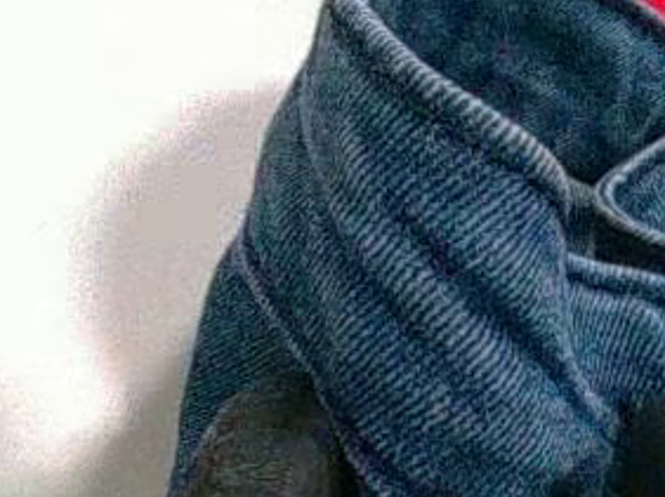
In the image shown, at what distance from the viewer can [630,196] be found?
0.402 feet

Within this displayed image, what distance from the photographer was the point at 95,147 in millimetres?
176

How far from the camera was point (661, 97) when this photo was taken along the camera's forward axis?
0.479 feet

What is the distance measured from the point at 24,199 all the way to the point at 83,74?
0.119 ft

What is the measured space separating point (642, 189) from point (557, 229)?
0.143 feet

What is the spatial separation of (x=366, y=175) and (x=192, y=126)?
105mm

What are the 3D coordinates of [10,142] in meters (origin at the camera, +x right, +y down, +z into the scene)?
(-0.056, -0.018, 0.173)

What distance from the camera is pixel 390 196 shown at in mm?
85

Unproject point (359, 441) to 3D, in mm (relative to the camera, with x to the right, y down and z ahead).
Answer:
(2, 18, 85)

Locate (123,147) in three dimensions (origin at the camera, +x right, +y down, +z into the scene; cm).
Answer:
(-3.7, -1.8, 17.8)

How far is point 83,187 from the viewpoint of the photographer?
16.9cm

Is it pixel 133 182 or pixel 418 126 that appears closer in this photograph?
pixel 418 126

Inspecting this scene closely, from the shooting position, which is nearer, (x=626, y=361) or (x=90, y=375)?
(x=626, y=361)

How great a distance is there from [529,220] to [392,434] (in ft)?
0.07

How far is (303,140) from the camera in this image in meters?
0.10

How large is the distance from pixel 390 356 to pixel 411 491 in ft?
0.04

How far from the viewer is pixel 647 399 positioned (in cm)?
8.7

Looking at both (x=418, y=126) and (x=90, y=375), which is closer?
(x=418, y=126)

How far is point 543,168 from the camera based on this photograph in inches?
3.28

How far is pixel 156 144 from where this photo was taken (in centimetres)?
18.0
